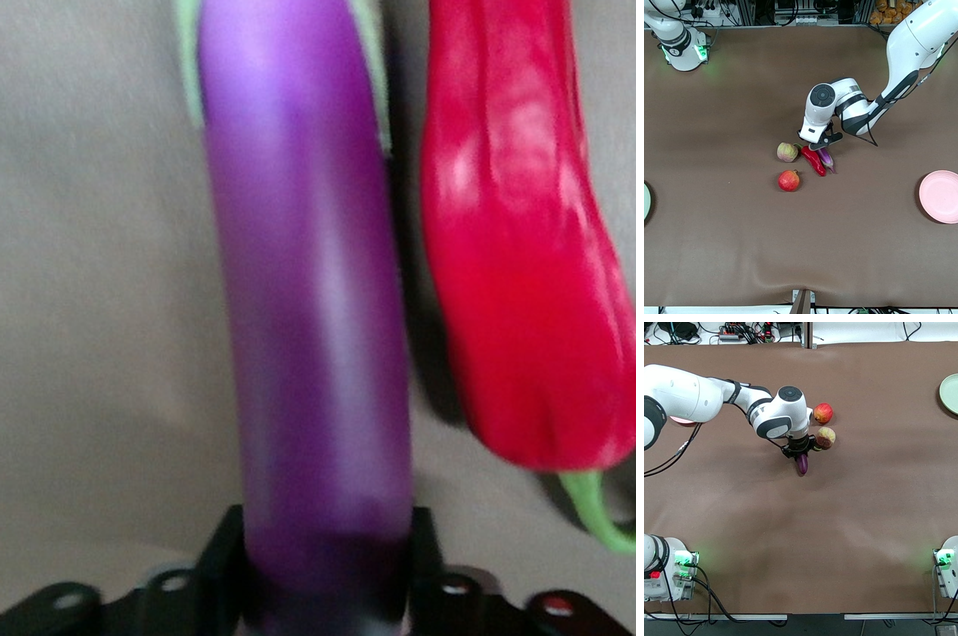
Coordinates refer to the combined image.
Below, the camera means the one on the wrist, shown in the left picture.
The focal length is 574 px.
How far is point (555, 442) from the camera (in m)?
0.116
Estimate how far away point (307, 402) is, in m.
0.111
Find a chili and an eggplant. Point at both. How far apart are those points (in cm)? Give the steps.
Chili: pixel (530, 250), depth ≈ 10.3 cm
Eggplant: pixel (309, 279), depth ≈ 10.5 cm
Offset in the image plane ≈ 4.0 cm
Depth offset = 10.5 − 10.3 = 0.2 cm
Straight-line distance = √(offset in the image plane² + depth offset²) = √(4.0² + 0.2²) = 4.0 cm
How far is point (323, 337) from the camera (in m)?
0.108
